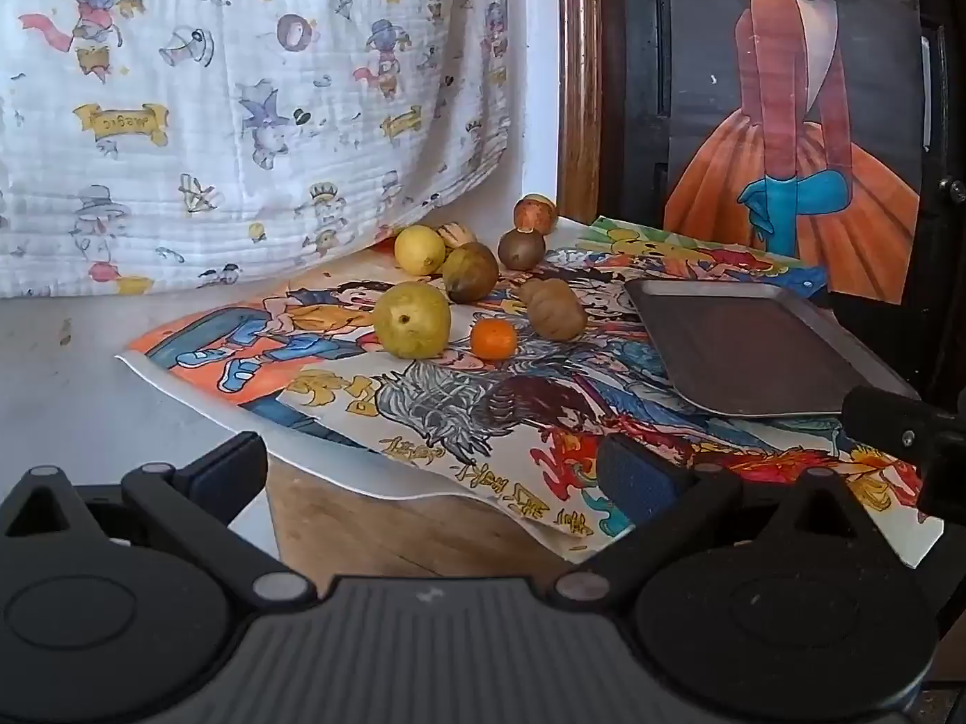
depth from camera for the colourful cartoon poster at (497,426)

Roughly 24.9 centimeters.

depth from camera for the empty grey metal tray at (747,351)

Roughly 36.8 centimeters.

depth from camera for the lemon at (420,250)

Roughly 54.5 centimeters.

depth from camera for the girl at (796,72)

Roughly 76.2 centimeters.

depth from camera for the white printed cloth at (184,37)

Roughly 30.6 centimeters.

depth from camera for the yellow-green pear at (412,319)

Roughly 32.7 centimeters.

